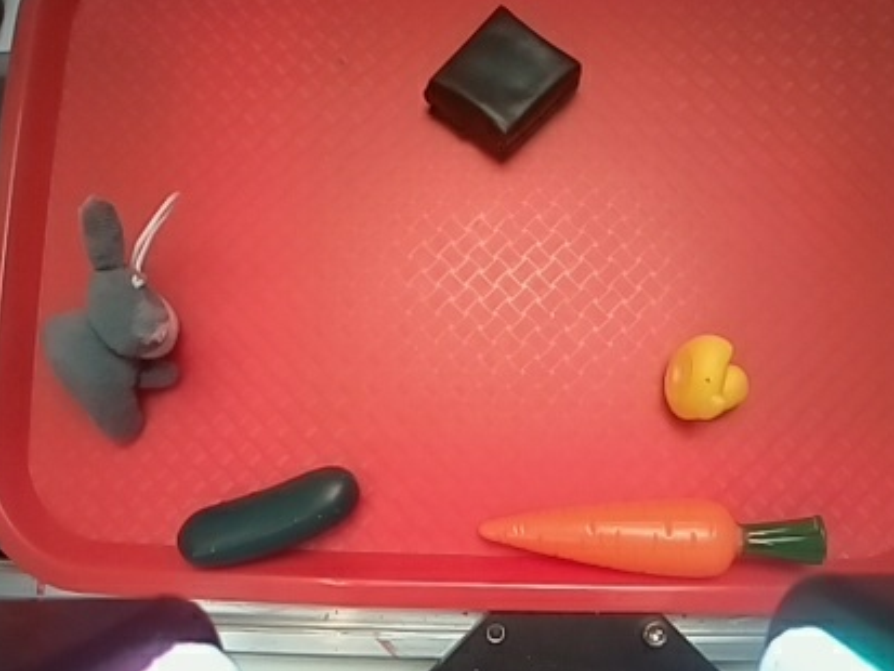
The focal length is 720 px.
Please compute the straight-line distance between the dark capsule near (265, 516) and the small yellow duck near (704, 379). Roughly 179 millimetres.
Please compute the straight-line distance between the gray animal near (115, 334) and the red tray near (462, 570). Roughly 163 millimetres.
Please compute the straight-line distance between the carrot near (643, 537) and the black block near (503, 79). Roughly 191 millimetres.
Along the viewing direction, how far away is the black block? Roughly 288 millimetres.
